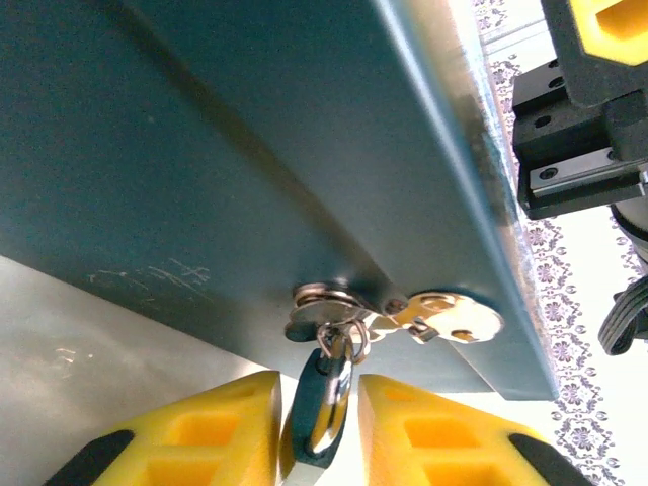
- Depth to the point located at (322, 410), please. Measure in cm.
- about 7.6 centimetres
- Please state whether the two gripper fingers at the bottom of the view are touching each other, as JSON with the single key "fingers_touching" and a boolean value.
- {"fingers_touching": false}
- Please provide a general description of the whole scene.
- A gripper with yellow fingers is positioned at metal fittings on a large dark blue-green panel. A small item with a shiny metal part and a ring hangs between the fingers. Part of some black equipment and a pale surface with a purple floral pattern are visible on the right.
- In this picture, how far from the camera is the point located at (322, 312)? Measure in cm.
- about 6.9 centimetres
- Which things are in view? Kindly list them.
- The view contains a dark blue-green panel, metal fittings, a small item with a ring, yellow gripper fingers, black equipment and a pale surface with a floral pattern.
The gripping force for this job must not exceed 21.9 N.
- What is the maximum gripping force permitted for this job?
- The maximum permitted gripping force is 21.9 N.
